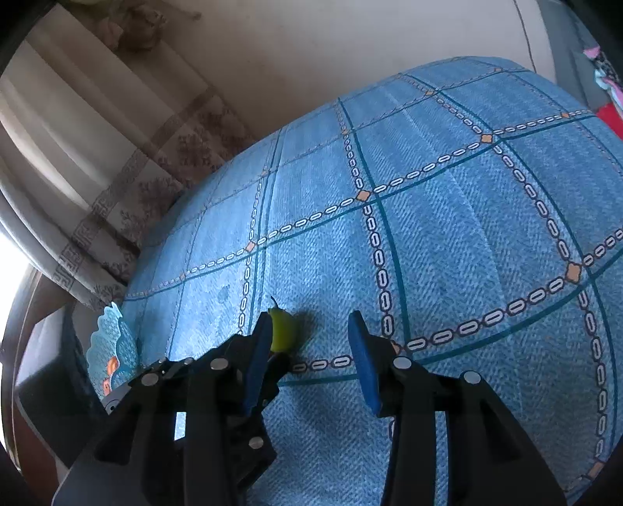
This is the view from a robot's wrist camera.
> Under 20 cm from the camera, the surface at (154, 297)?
no
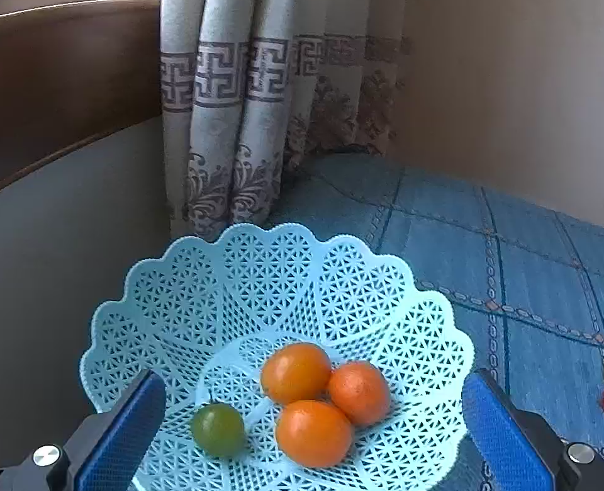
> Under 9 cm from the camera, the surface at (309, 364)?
no
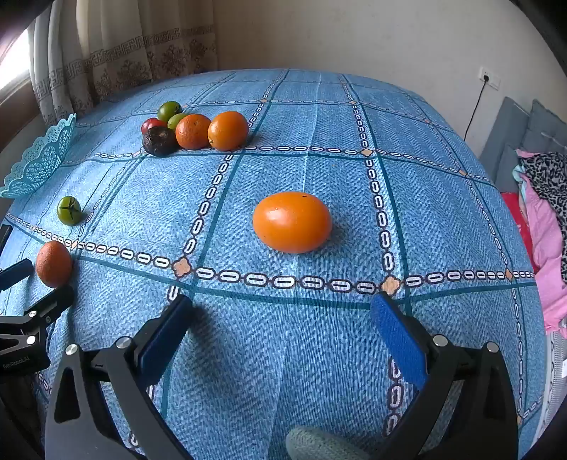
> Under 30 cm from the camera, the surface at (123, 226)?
yes
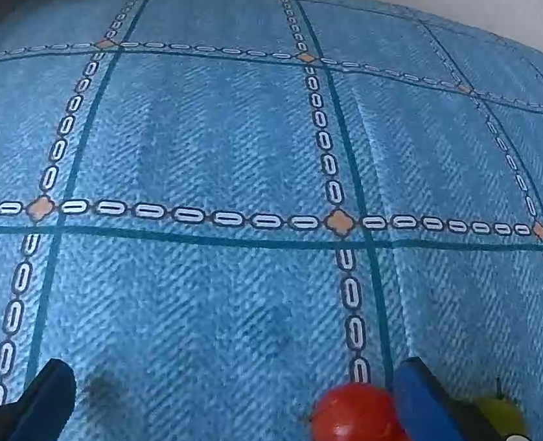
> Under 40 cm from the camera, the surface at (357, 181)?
yes
